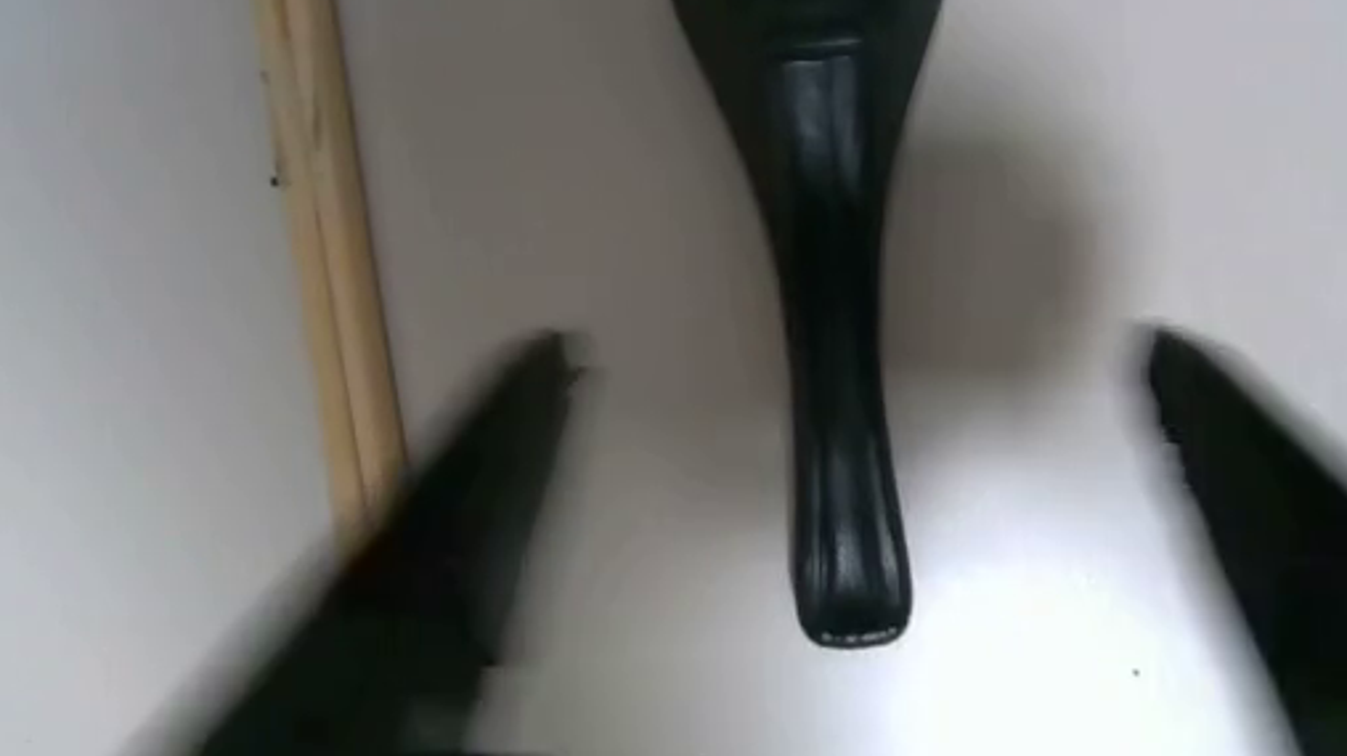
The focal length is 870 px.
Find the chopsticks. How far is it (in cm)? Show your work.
Position in the image: (324, 240)
Opposite edges: (287, 219), (366, 207)
Size in pixels = √((366 - 287)² + (219 - 207)²) = 80 px
Actual size ≈ 1.6 cm
Distance from the camera = focal length × actual size / size in pixels = 870 × 1.6 / 80 = 17.4 cm
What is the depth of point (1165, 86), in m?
0.160
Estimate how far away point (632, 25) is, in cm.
16.3
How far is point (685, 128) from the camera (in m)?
0.168
